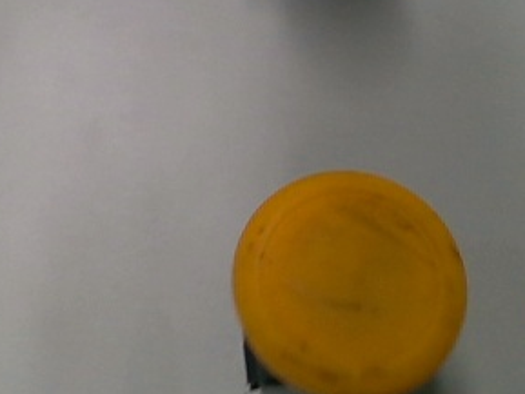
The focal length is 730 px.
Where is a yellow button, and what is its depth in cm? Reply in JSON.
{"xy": [349, 267], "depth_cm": 11.9}
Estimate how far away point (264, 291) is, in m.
0.120
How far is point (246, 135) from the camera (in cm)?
21.3
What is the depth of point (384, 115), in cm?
21.0
